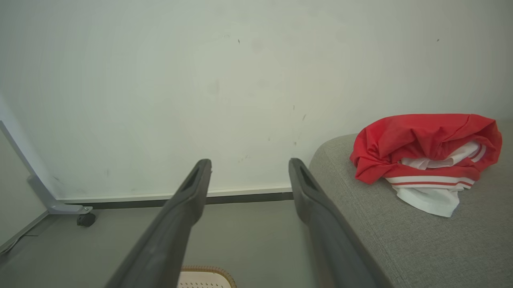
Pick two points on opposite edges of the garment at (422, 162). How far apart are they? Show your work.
Actual size ≈ 13.3 cm
Edge pixels: (410, 204), (437, 114)
Apparent size = √((437 - 410)² + (204 - 114)²) = 94 px
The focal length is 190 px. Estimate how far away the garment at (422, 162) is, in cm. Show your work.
Depth = focal length × actual size / apparent size = 190 × 13.3 / 94 = 26.9 cm
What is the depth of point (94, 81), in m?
0.610
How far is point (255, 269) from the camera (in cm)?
58.3
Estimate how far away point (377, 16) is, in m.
0.490
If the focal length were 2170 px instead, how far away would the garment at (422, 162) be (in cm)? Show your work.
Depth = focal length × actual size / apparent size = 2170 × 13.3 / 94 = 307.0 cm
